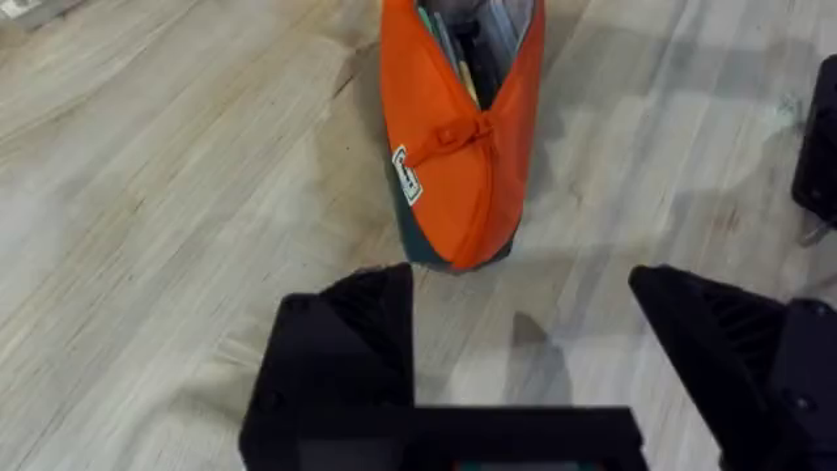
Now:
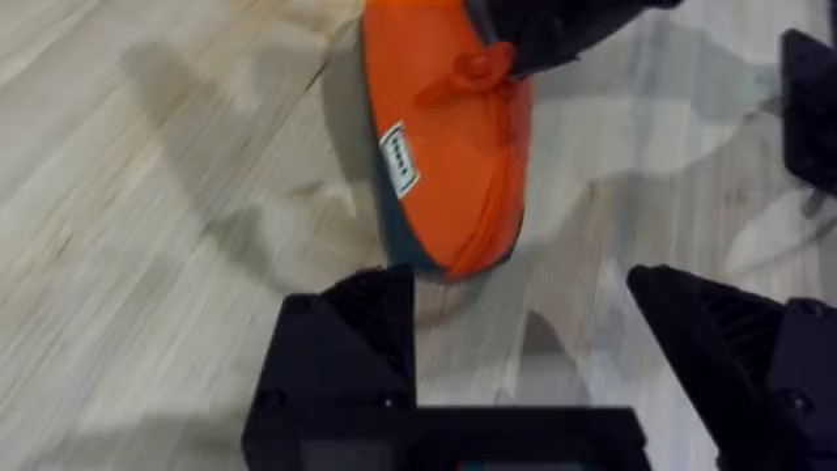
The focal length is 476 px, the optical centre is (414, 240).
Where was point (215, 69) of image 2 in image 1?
[264, 74]
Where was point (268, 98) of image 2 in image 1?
[304, 100]
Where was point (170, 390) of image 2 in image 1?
[200, 320]
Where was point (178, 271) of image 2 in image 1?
[217, 233]
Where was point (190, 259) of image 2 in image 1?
[226, 225]
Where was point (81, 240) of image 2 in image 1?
[150, 202]
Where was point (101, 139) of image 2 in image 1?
[172, 125]
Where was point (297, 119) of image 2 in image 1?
[325, 119]
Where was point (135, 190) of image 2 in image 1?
[192, 167]
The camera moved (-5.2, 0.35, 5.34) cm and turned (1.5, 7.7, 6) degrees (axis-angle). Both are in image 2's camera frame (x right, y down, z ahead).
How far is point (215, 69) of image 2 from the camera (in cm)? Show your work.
Same point in image 1: (264, 74)
Lens distortion: small
With the camera's turn undone = (264, 74) rotated by (-1.5, -7.7, -6) degrees = (175, 100)
Parallax in x = 175 - 215 = -40 px
Pixels from centre = 175 - 414 = -239 px
Depth = (focal length * move right - pixels from centre * move ahead) / parallax = (476 * (-5.2) - (-239) * 5.34) / (-40) = (-2475.2 - (-1276.26)) / (-40) = -1198.94 / (-40) = 30.0 cm
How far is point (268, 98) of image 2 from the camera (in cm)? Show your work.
Same point in image 1: (304, 100)
Lens distortion: small
With the camera's turn undone = (304, 100) rotated by (-1.5, -7.7, -6) degrees = (221, 124)
Parallax in x = 221 - 268 = -47 px
Pixels from centre = 221 - 414 = -193 px
Depth = (focal length * move right - pixels from centre * move ahead) / parallax = (476 * (-5.2) - (-193) * 5.34) / (-47) = (-2475.2 - (-1030.62)) / (-47) = -1444.58 / (-47) = 30.7 cm
